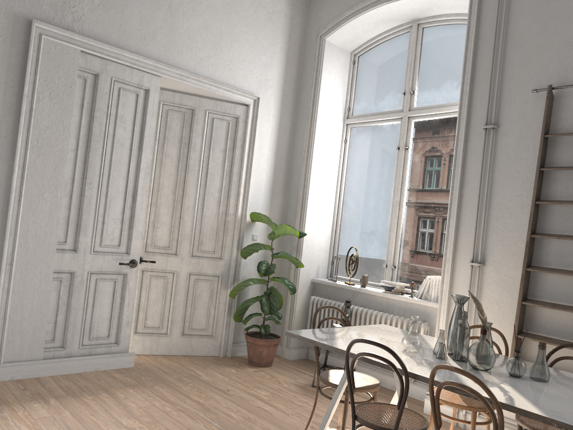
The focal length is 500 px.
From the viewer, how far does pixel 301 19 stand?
6.01m

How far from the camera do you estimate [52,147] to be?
4191 millimetres

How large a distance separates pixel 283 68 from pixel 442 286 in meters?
3.14

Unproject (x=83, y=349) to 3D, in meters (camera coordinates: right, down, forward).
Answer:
(-1.83, 1.18, 4.47)

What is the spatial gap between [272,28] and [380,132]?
174 centimetres

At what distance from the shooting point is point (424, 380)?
257 cm

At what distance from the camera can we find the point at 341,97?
6026 mm

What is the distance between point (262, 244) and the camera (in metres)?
5.42

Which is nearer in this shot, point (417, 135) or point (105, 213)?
point (105, 213)

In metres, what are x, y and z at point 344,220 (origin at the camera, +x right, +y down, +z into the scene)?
(0.70, 0.02, 5.96)

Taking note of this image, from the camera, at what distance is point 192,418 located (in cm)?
367

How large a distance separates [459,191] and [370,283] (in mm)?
1674

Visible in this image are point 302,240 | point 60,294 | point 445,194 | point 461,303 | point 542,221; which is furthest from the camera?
point 302,240

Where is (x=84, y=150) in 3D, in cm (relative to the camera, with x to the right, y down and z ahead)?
(-179, -61, 441)

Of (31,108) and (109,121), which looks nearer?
(31,108)

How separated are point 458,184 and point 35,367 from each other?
393 cm

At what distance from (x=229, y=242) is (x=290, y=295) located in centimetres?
96

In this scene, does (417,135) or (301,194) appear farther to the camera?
(301,194)

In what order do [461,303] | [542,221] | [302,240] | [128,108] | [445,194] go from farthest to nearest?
[302,240]
[445,194]
[128,108]
[542,221]
[461,303]

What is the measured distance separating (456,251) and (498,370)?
1567mm

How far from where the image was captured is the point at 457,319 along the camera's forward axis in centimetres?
317

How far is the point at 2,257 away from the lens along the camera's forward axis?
3.94 metres

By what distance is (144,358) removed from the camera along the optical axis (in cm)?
511
